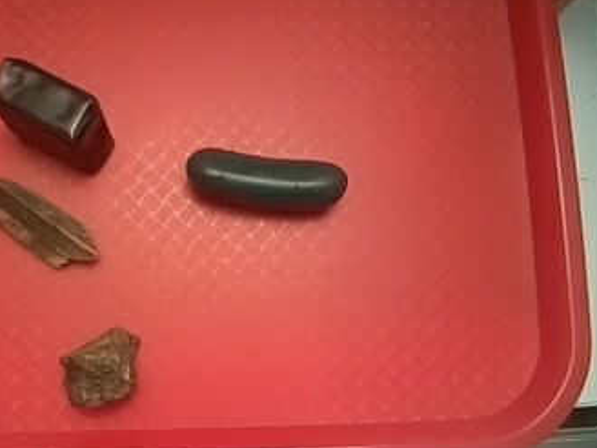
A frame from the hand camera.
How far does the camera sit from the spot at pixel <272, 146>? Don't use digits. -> Three hundred six millimetres
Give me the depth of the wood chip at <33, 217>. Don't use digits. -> Two hundred sixty-nine millimetres
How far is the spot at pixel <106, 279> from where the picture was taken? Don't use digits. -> Two hundred seventy-nine millimetres
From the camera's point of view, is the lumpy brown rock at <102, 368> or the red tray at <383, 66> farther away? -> The red tray
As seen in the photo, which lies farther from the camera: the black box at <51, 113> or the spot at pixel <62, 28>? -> The spot at pixel <62, 28>
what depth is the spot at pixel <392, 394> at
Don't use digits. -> Two hundred ninety-two millimetres
